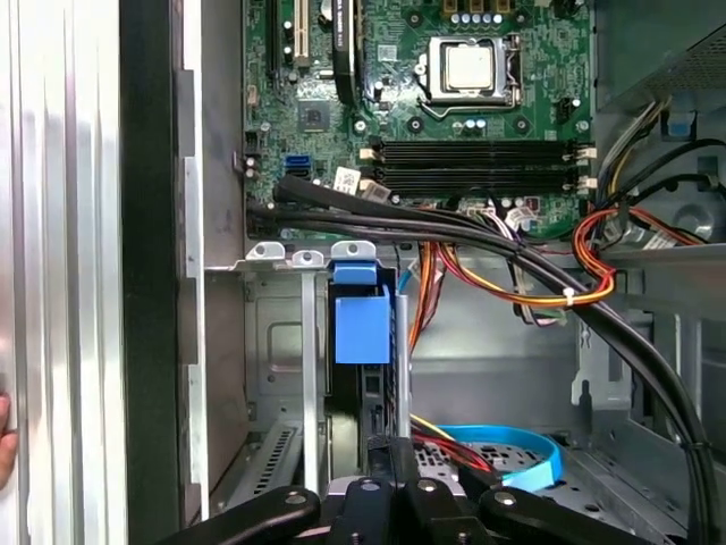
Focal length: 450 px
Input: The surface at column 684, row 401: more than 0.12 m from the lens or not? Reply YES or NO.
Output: YES.
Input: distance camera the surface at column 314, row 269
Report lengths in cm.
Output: 17.7 cm.
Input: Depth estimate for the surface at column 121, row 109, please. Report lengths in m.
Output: 0.158 m.
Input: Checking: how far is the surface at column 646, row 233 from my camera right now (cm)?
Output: 30.2 cm.
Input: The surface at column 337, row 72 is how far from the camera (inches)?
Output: 9.9 in.
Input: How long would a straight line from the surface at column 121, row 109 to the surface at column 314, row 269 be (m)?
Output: 0.089 m.
